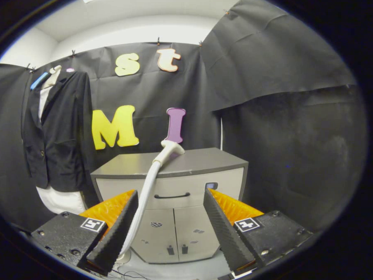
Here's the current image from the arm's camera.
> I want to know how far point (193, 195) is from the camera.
Point (193, 195) appears at a camera distance of 15.9 inches.
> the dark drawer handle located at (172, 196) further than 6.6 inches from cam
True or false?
True.
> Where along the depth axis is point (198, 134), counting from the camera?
In camera coordinates, point (198, 134) has a depth of 39.2 inches.
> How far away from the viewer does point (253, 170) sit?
Point (253, 170) lies at roughly 24.8 inches from the camera.
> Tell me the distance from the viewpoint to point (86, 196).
The camera is separated from point (86, 196) by 16.4 inches.
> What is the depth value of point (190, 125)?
Measured from the camera, point (190, 125) is 39.1 inches away.
